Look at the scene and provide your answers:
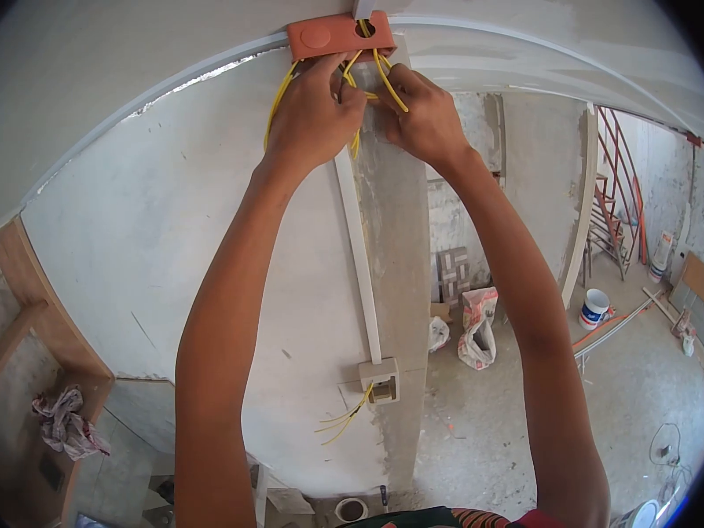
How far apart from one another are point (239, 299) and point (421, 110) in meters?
0.236

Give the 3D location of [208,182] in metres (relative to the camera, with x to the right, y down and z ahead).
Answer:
(-0.193, -0.113, 0.318)

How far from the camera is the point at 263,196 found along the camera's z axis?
0.198m

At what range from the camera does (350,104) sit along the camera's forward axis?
0.202 m

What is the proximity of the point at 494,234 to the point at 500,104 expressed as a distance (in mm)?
2622

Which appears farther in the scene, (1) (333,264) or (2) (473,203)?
(1) (333,264)

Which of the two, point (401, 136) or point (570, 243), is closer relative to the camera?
point (401, 136)

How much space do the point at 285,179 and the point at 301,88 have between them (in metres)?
0.085

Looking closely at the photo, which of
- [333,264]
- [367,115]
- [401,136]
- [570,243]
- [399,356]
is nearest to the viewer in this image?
[401,136]

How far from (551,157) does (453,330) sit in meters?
1.807

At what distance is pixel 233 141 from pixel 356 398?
0.607 meters

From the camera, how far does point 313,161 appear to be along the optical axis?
0.206 meters

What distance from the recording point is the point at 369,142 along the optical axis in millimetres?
316

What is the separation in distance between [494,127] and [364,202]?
98.73 inches

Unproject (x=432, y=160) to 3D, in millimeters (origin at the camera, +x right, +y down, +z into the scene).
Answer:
(91, -115, 278)

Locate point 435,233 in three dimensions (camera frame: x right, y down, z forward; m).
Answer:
(0.828, -0.300, 2.602)

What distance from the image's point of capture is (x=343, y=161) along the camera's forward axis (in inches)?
12.50

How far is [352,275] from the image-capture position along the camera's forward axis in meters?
0.411

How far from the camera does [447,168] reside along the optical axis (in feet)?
0.894

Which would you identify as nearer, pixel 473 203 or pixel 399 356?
pixel 473 203

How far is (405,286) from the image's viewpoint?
1.437 feet

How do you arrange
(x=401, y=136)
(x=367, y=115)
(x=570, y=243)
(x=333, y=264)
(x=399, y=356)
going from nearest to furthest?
1. (x=401, y=136)
2. (x=367, y=115)
3. (x=333, y=264)
4. (x=399, y=356)
5. (x=570, y=243)

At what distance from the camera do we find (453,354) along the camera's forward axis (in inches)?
87.13
